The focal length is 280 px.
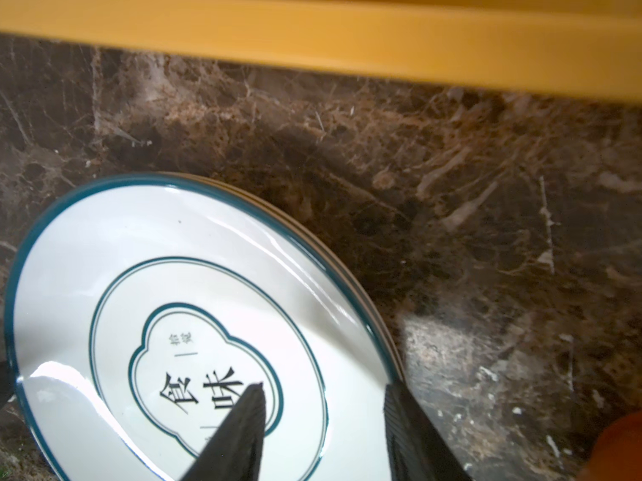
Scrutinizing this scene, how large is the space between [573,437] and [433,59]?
0.156 m

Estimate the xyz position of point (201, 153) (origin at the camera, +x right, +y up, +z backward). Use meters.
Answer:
(-0.054, 0.037, -0.130)

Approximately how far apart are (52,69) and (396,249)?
0.183m

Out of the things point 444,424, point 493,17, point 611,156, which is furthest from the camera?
point 444,424

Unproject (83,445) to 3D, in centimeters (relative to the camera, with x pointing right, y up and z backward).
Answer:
(-13.1, -10.6, -16.0)

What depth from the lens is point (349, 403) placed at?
0.115m

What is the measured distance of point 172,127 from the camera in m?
0.130

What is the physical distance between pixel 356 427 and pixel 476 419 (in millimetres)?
55

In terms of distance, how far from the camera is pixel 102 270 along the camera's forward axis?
13.3 cm

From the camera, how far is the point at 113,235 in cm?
12.2

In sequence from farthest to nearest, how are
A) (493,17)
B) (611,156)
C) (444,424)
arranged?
(444,424) > (611,156) > (493,17)

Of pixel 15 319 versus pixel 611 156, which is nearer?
pixel 611 156

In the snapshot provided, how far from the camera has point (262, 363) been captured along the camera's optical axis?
0.128 metres

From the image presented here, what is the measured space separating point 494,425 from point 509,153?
0.109 m

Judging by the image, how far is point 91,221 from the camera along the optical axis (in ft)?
0.391

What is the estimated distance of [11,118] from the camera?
15.2 centimetres

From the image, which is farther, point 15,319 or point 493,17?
point 15,319

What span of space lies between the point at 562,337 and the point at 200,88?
0.578ft

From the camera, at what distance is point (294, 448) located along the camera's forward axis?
13.3 centimetres

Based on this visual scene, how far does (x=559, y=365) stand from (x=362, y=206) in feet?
0.323

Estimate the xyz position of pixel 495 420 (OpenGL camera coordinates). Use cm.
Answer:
(7.6, -7.4, -12.4)

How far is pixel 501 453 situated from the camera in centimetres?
12.6

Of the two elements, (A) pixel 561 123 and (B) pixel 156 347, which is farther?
(B) pixel 156 347
